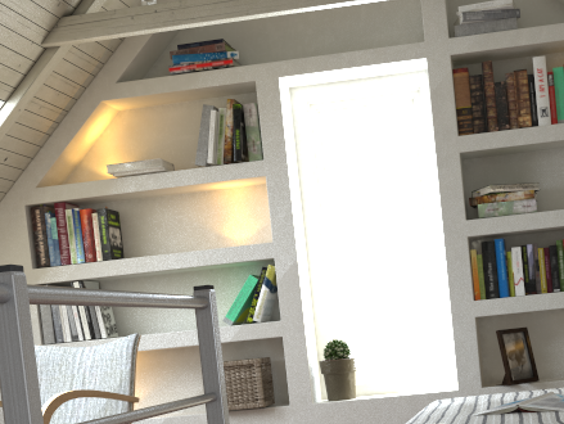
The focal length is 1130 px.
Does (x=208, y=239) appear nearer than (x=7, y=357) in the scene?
No

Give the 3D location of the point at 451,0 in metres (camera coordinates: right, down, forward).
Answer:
(0.70, -0.86, 4.81)

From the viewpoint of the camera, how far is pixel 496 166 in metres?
4.70

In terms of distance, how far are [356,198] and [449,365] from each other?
0.85 meters

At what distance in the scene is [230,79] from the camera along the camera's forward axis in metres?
4.77

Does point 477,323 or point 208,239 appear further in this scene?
point 208,239

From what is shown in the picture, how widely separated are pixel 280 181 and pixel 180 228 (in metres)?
0.55

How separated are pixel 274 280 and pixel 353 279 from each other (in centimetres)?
41

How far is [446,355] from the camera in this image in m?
4.68

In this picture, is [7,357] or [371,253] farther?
[371,253]

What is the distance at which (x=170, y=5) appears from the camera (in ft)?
14.1

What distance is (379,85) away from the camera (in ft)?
15.9

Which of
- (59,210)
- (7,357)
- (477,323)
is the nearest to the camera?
(7,357)

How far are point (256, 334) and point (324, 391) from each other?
401 mm

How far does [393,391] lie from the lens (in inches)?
185

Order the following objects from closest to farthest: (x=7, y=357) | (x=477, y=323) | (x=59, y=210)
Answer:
1. (x=7, y=357)
2. (x=477, y=323)
3. (x=59, y=210)

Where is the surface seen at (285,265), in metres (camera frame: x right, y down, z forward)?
(0.02, 0.22, 4.65)

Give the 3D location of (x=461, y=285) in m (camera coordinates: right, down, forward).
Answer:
(0.72, 0.29, 4.49)

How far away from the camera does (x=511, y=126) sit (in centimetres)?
455

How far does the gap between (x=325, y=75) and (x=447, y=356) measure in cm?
125

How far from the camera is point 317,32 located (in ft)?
16.1

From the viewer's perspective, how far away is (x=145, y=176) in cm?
482

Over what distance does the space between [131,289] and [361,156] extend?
115 centimetres
